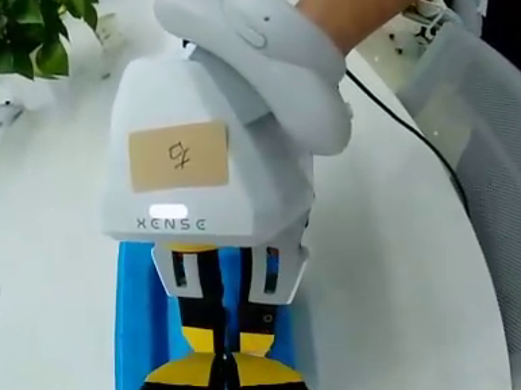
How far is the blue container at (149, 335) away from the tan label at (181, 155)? 19.7 centimeters
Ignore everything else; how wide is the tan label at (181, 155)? 1.5 centimeters
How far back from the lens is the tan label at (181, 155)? 6.6 centimeters
